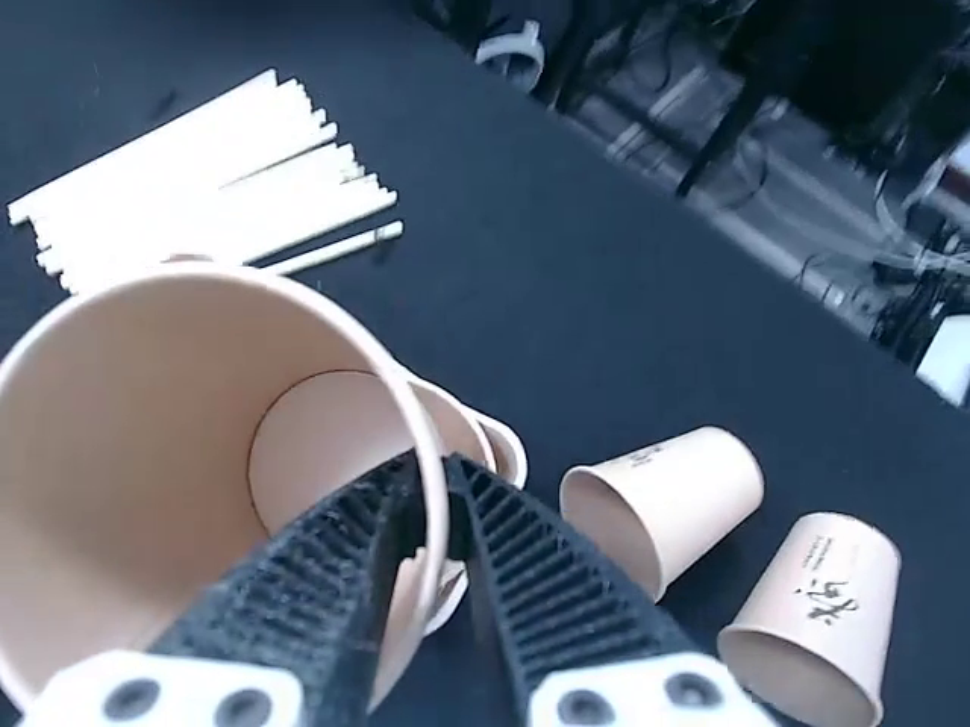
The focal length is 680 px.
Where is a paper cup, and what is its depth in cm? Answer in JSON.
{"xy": [807, 644], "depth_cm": 30.0}
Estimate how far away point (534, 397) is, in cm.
40.2
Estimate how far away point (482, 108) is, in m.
0.48
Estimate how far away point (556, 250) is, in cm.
44.4
